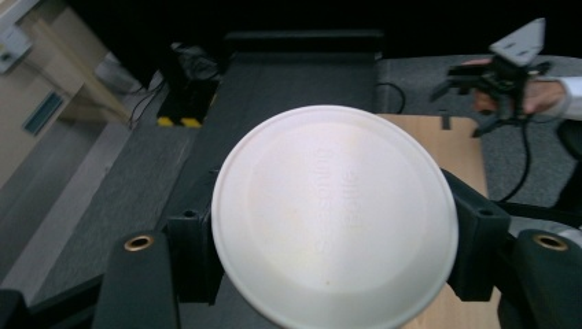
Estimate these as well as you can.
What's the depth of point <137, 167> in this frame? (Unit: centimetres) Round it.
159 cm, roughly.

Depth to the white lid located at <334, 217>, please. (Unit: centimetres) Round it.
The depth is 8 cm.

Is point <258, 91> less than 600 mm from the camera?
yes

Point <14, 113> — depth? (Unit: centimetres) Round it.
Estimated at 125 cm.

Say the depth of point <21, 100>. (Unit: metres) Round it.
It's about 1.26 m away.

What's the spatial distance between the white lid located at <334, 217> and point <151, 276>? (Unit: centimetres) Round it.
About 4 cm, straight-line.

